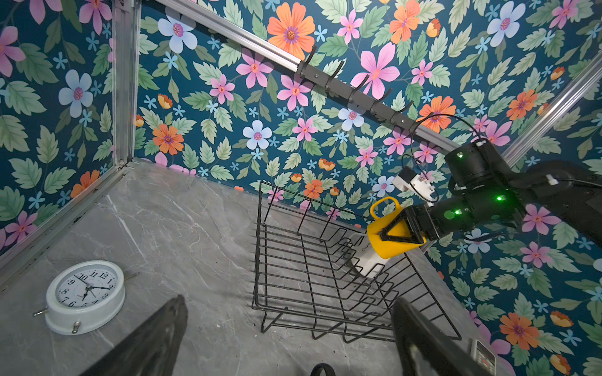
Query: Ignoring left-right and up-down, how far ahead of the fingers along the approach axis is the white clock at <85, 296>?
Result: 14.4cm from the fingertips.
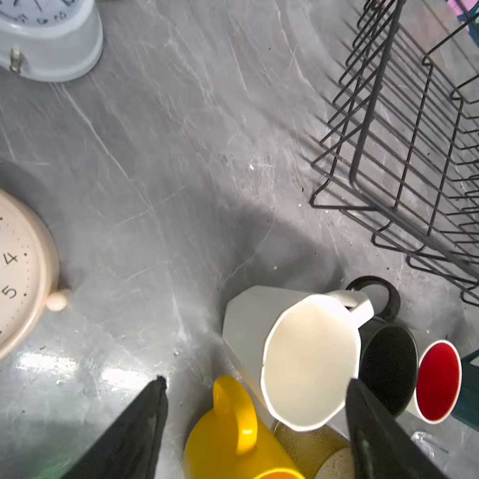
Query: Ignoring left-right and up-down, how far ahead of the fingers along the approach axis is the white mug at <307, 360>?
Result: 9.7cm from the fingertips.
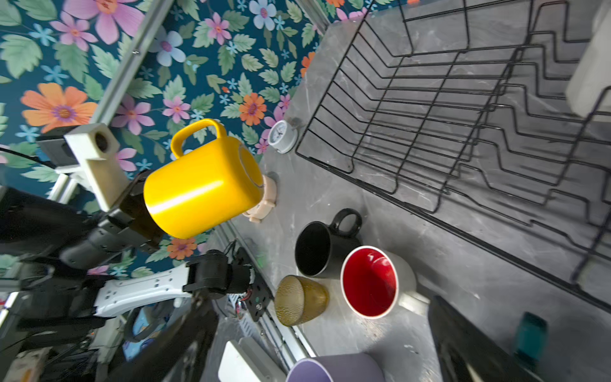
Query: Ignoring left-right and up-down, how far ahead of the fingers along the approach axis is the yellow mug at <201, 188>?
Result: 12.2cm from the fingertips.
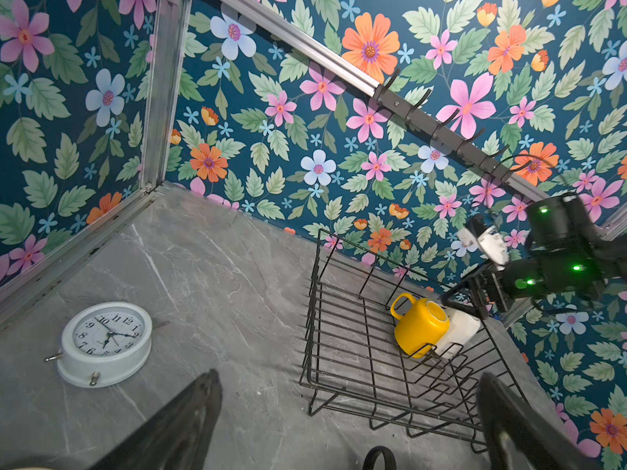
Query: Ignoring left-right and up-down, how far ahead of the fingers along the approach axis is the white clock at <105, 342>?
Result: 16.7cm from the fingertips.
